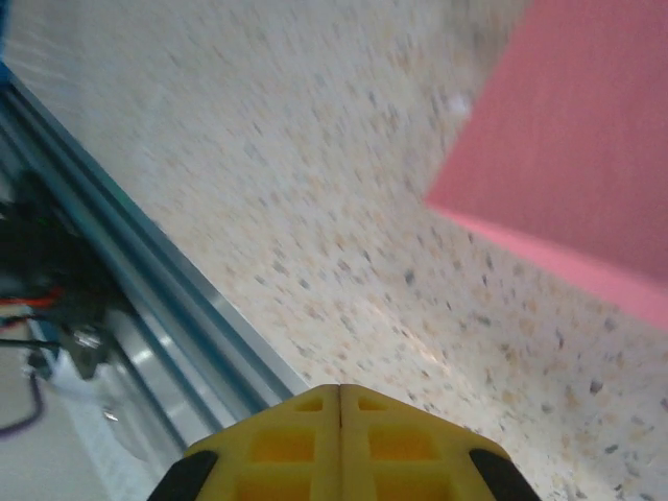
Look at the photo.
### How far from the camera would you say the spot at pixel (18, 484) is (m)? Round it.
0.36

### is the camera less than 0.57 m away from the spot at pixel (169, 188)
Yes.

### what depth is the sheet seen at (574, 157) at
I need it in m. Round it.
0.11

### Is the spot at pixel (457, 242) more distant from the camera than 0.3 m?
No.

